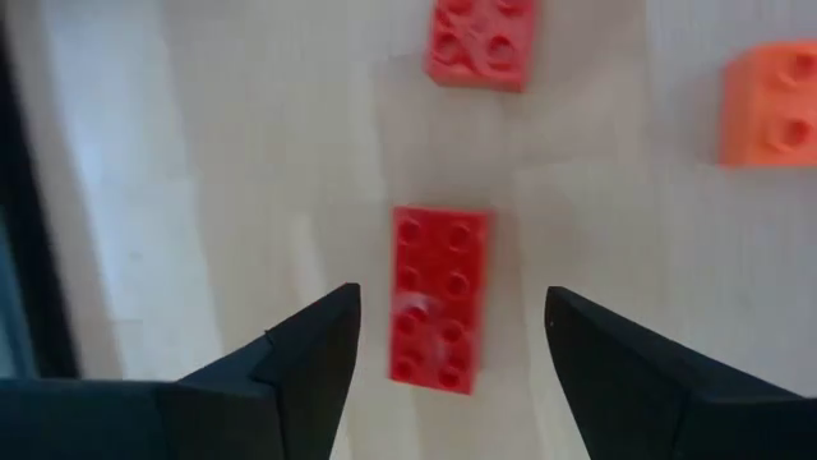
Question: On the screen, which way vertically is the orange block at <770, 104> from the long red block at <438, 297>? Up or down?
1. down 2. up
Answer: 2

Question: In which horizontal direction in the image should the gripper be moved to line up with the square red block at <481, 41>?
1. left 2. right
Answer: 2

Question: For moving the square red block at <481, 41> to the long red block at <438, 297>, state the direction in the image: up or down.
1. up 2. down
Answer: 2

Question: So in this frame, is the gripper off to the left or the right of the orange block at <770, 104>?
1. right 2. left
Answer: 2

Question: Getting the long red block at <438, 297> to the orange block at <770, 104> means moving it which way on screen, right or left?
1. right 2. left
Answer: 1

